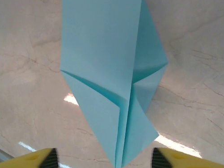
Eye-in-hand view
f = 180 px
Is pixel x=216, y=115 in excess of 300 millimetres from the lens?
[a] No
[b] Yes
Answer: a
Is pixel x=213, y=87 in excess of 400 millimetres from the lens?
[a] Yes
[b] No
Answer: b
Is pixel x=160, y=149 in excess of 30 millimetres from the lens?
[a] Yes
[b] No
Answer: a
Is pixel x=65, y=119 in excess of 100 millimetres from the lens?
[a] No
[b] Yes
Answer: b
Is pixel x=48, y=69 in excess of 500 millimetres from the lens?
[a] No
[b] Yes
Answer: a
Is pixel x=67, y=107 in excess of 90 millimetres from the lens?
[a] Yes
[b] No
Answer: a
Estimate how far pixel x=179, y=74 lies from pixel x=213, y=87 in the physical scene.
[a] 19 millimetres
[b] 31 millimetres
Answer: b
